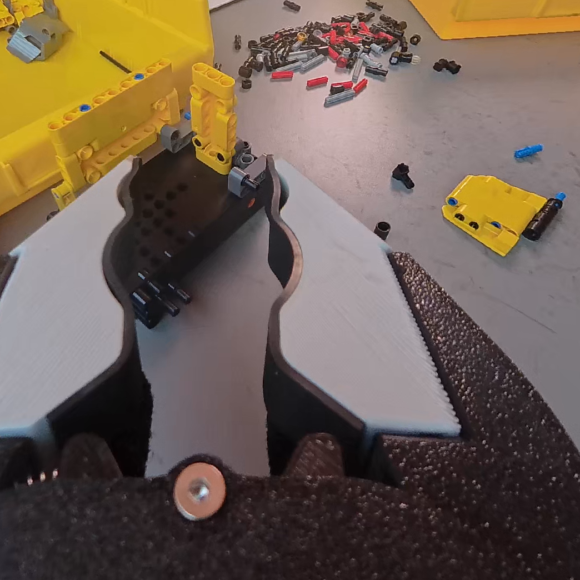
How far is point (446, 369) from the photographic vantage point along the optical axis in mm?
80

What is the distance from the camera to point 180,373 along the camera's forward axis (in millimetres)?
200

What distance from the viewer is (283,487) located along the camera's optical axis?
58 millimetres

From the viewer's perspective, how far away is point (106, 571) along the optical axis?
1.93 inches

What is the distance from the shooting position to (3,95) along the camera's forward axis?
10.58 inches

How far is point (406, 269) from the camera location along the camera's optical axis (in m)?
0.097

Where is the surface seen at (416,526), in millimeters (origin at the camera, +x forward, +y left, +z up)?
(58, -13, -25)

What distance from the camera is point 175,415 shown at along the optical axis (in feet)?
0.630

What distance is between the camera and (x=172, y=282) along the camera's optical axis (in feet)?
0.679

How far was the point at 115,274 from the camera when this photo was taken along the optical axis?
8.5cm
